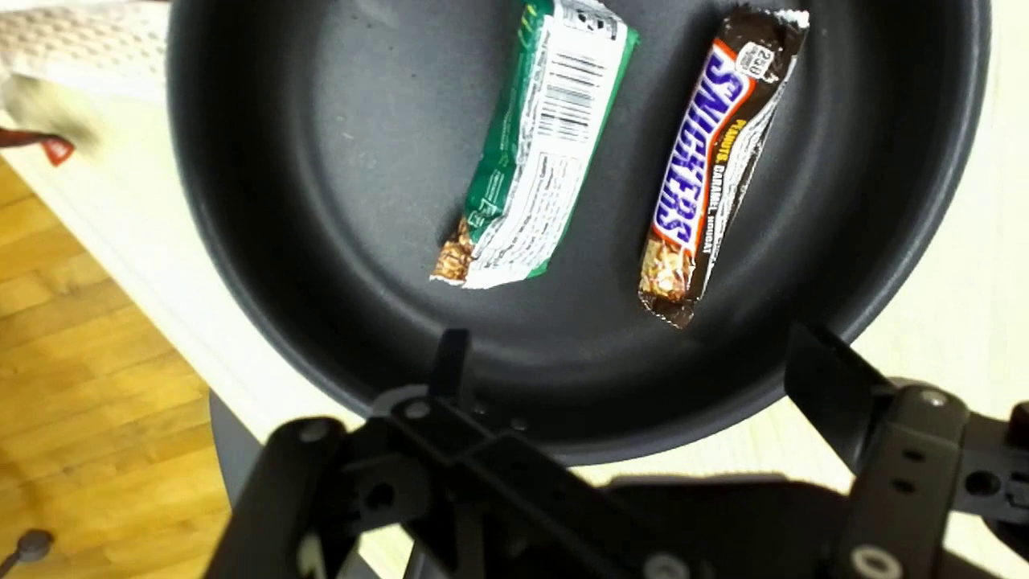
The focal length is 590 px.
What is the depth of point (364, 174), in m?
0.257
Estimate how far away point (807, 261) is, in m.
0.278
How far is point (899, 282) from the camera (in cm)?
24.2
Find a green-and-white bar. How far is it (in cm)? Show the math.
Pixel: (534, 153)
Opposite edges: (488, 131), (589, 166)
Span in pixels = sqrt((589 - 488)**2 + (166 - 131)**2) = 107 px
Actual span ~ 4.4 cm
Depth = focal length * actual span / span in pixels = 590 * 4.4 / 107 = 24.3 cm
